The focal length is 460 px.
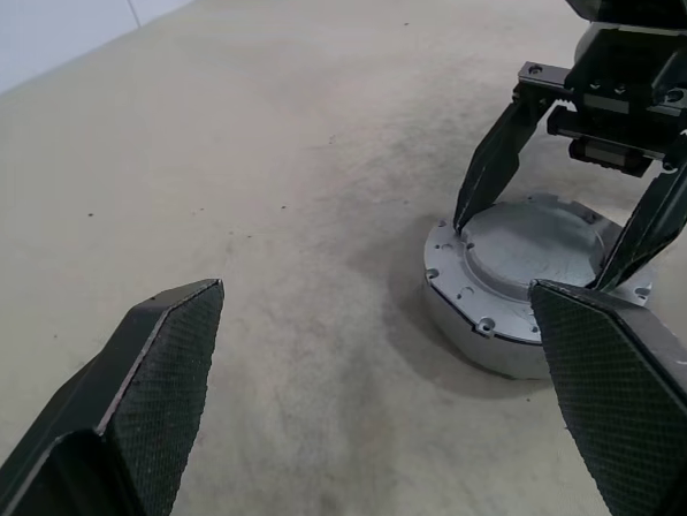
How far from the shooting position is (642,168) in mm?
208

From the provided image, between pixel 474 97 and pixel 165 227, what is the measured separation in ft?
0.88

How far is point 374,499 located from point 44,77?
0.63 m

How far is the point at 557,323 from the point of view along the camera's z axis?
93 mm

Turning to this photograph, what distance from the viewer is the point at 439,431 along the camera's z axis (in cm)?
18.5

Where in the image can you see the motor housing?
(463, 318)

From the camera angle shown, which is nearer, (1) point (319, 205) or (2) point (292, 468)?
(2) point (292, 468)

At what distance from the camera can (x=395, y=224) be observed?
0.897 feet

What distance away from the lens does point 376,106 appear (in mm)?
386

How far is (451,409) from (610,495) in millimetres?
121

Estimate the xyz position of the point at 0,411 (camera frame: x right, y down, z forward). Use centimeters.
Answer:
(-16.3, 7.3, 21.1)

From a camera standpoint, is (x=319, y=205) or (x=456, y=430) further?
(x=319, y=205)

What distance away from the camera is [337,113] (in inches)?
15.13

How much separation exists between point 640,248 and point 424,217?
12.7 centimetres

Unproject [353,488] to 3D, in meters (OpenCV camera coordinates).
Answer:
(0.004, 0.089, 0.174)

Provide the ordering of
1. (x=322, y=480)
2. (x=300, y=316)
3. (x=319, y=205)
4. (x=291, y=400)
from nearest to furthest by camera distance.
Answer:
(x=322, y=480) < (x=291, y=400) < (x=300, y=316) < (x=319, y=205)

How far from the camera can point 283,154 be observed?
345 mm

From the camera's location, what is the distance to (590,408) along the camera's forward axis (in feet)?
0.26
